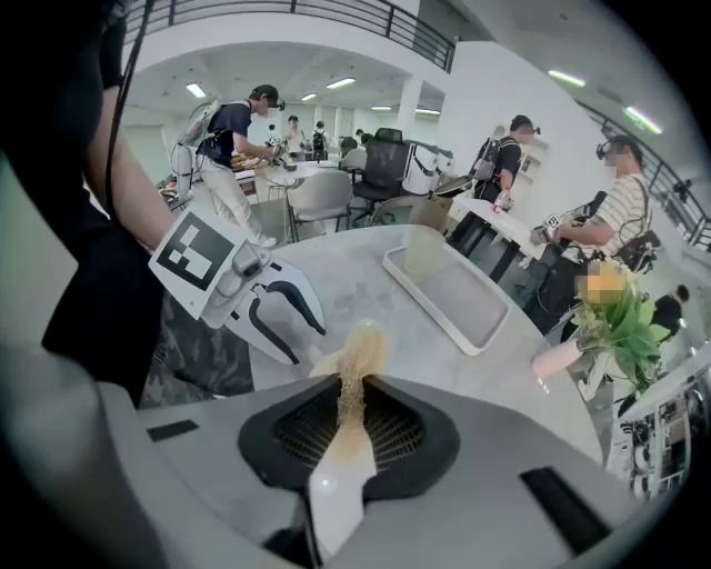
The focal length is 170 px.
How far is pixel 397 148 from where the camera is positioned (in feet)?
5.258

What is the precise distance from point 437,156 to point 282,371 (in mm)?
3388

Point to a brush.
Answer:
(332, 489)

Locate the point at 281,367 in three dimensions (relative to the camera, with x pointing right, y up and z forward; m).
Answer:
(-0.121, -0.127, 0.246)

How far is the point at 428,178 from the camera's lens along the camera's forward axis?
7.915 feet

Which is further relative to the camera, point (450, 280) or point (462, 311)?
point (450, 280)

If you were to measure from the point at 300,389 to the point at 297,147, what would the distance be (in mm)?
3577

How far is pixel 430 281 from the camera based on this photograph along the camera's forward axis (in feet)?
1.301

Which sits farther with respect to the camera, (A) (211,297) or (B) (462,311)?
(B) (462,311)

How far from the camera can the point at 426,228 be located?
1.173ft

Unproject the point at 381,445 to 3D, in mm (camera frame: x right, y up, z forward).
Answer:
(15, -90, 76)

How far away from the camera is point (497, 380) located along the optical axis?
0.833 ft

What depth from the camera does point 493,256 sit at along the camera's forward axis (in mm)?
2035

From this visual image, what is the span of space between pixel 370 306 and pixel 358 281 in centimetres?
7.0

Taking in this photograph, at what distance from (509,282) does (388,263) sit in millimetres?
2404

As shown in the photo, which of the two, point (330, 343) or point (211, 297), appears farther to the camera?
point (330, 343)

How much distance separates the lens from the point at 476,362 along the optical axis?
279mm

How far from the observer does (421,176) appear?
231.2 centimetres
